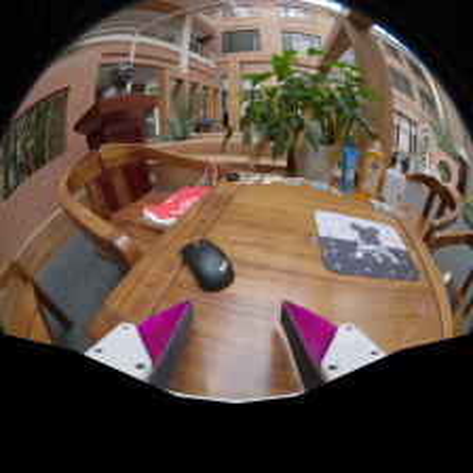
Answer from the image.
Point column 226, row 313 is 0.000 m above the table.
